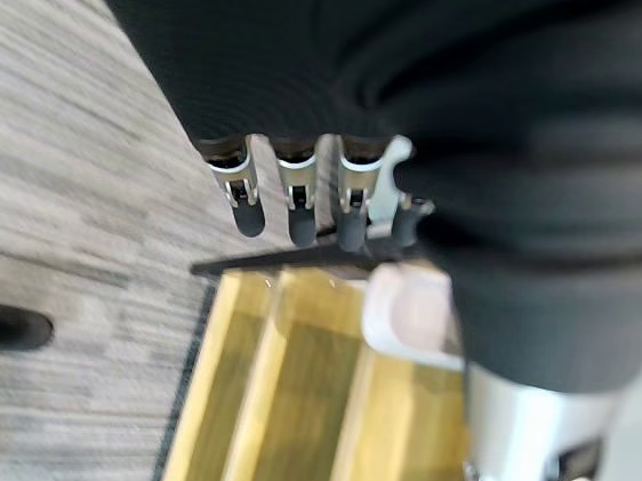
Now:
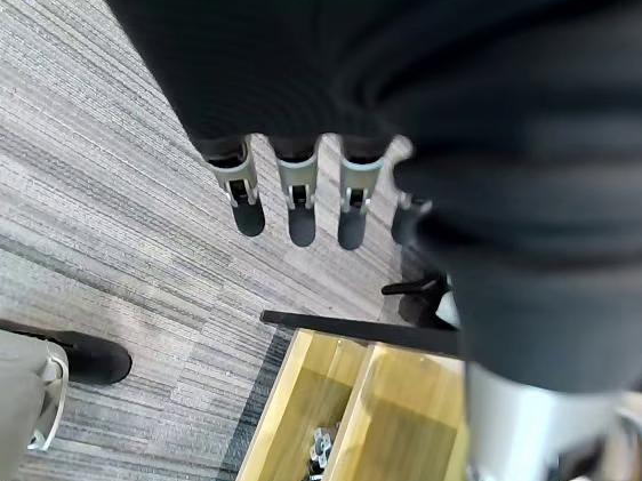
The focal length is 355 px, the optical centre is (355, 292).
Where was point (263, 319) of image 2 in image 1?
[192, 271]
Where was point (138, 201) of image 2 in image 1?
[34, 162]
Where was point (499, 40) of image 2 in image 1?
on the gripper
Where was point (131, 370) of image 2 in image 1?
[56, 333]
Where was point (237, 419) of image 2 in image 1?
[179, 370]
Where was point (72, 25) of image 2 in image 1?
out of view
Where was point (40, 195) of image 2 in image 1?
out of view
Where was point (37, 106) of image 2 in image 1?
out of view
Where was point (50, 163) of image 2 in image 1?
out of view
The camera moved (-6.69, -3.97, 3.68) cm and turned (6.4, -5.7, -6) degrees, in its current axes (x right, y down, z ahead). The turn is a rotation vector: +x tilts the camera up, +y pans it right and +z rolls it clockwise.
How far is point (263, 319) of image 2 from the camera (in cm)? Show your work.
Same point in image 1: (192, 271)
Lens distortion: small
Without the rotation = (192, 271) rotated by (-6.4, 5.7, 6) degrees = (234, 296)
Disparity in x = 234 - 263 = -29 px
Pixels from centre = 234 - 355 = -121 px
Depth = (focal length · move right - pixels from centre · move ahead) / disparity = (355 · (-6.69) - (-121) · 3.68) / (-29) = (-2374.95 - (-445.28)) / (-29) = -1929.67 / (-29) = 66.5 cm
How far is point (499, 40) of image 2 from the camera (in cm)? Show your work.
Same point in image 1: it moves with the camera, so can't triangulate
Depth by eye ≈ 4.2 cm
